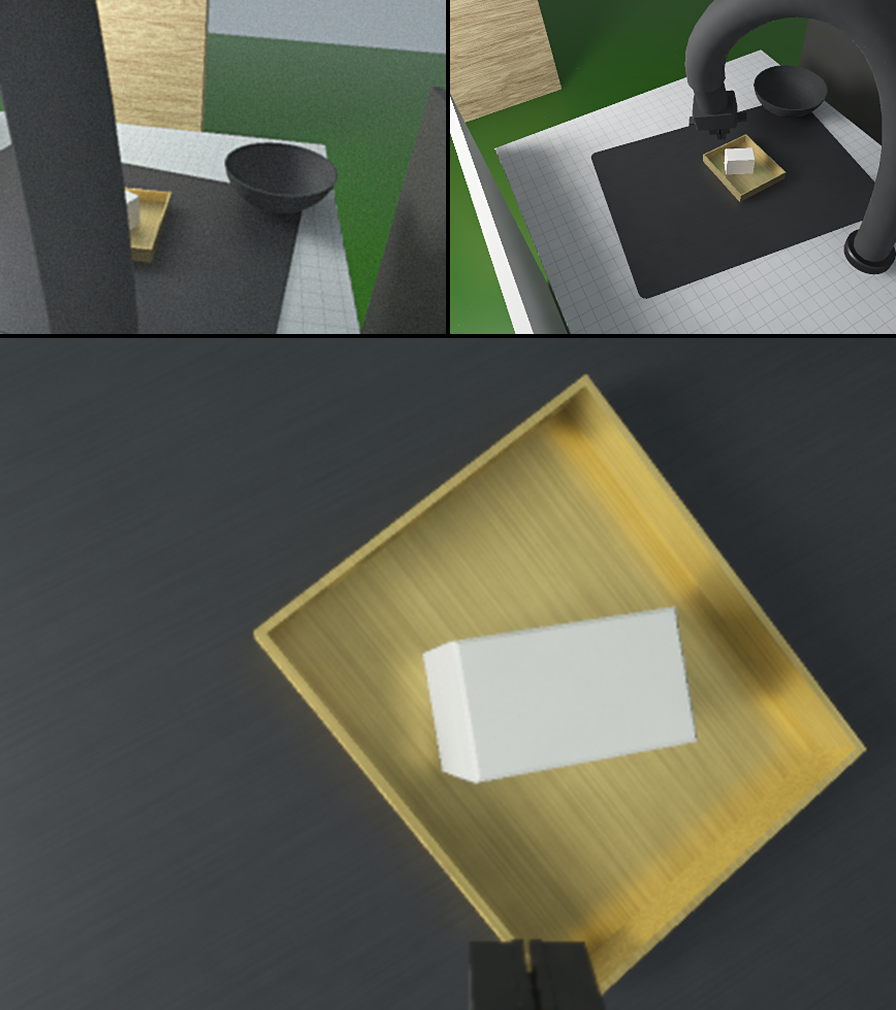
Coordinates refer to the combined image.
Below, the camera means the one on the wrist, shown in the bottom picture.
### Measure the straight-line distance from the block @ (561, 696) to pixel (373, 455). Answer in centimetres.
~10.0 centimeters

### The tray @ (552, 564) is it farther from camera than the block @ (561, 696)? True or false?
true

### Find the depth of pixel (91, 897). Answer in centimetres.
~25.0 centimeters

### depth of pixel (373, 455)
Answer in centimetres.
~27.1 centimeters

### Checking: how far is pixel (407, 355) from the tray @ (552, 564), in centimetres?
~7.8 centimeters

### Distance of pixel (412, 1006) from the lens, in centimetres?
~26.6 centimeters

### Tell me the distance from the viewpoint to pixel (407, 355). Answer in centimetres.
~27.5 centimeters

